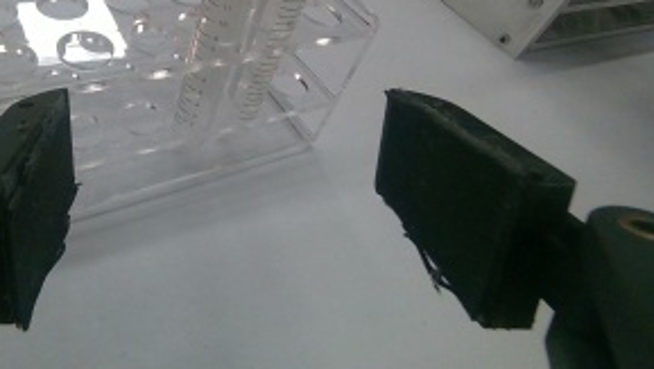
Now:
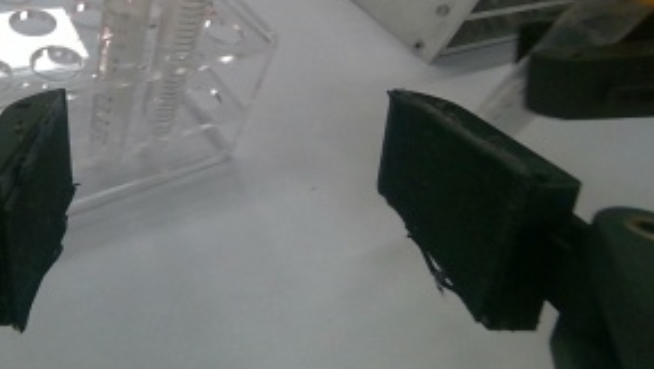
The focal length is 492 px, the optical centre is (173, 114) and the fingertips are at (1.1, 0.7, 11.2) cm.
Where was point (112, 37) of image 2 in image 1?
[210, 14]
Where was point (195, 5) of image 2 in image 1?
out of view
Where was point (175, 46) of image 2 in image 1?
[275, 26]
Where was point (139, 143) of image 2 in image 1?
[224, 128]
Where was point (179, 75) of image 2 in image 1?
[276, 57]
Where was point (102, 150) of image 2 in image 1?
[187, 133]
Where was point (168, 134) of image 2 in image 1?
[253, 120]
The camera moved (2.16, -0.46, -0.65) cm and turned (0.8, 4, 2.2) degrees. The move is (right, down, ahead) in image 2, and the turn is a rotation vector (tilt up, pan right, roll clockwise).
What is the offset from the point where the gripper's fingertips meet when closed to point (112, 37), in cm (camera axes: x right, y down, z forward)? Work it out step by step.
Match in image 1: (210, 14)
Lens distortion: small
With the camera's turn undone = (210, 14) rotated by (-0.8, -4, -2.2) degrees = (172, 21)
Shift in x = 172 - 112 = 60 px
Pixels from centre = 172 - 173 = -1 px
Depth = (focal length * move right - pixels from centre * move ahead) / shift = (492 * 2.16 - (-1) * (-0.65)) / 60 = (1062.72 - 0.65) / 60 = 1062.07 / 60 = 17.7 cm
Right of the camera = (x - centre x) * depth / focal length = (112 - 173) * 17.7 / 492 = -2.2 cm
Down from the camera = (y - centre y) * depth / focal length = (37 - 114) * 17.7 / 492 = -2.8 cm
From the fingertips = (right, down, depth) - fingertips = (-2.2, -2.8, 17.7) - (1.1, 0.7, 11.2) = (-3.3, -3.5, 6.5) cm
Between the fingers? no
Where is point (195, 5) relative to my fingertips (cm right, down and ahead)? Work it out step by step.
Match in image 1: out of view, so can't triangulate
Depth: about 17.2 cm
Right of the camera = (x - centre x) * depth / focal length = (195 - 173) * 17.2 / 492 = 0.8 cm
Down from the camera = (y - centre y) * depth / focal length = (5 - 114) * 17.2 / 492 = -3.8 cm
From the fingertips = (right, down, depth) - fingertips = (0.8, -3.8, 17.2) - (1.1, 0.7, 11.2) = (-0.3, -4.5, 6.0) cm
Between the fingers? no
